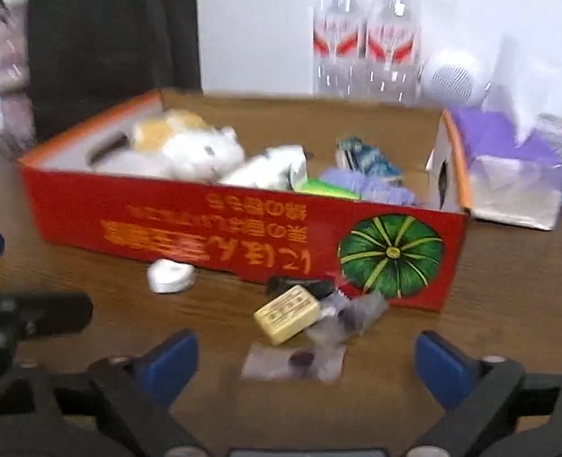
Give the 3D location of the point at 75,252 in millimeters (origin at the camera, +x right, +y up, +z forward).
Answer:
(-162, -18, 298)

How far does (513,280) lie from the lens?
25.6cm

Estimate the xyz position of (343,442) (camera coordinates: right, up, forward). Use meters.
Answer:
(0.026, -0.095, 0.165)

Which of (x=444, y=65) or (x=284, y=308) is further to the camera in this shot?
(x=444, y=65)

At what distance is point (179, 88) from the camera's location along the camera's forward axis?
518mm

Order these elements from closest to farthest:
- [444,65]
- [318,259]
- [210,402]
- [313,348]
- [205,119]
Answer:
1. [210,402]
2. [313,348]
3. [318,259]
4. [444,65]
5. [205,119]

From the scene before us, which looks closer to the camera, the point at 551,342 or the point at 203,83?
the point at 551,342

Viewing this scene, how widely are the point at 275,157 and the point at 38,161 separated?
0.672ft

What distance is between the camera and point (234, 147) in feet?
1.202

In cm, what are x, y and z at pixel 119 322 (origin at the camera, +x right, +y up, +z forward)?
(-9.8, -5.6, 23.3)

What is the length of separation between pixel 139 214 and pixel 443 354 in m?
0.209

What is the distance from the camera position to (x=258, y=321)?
0.733ft

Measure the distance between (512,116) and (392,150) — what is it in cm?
13.6

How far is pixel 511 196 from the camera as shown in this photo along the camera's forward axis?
0.994 feet

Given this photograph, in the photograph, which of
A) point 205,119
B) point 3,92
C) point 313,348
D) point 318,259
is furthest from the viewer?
point 3,92

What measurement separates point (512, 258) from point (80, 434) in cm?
30.3

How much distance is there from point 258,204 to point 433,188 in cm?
19.4

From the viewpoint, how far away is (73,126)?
52.1 cm

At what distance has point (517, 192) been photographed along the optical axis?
0.300m

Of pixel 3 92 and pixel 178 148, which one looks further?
pixel 3 92

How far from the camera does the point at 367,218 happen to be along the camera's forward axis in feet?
0.698

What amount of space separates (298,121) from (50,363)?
1.073 feet

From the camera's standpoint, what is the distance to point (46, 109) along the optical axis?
0.524 m
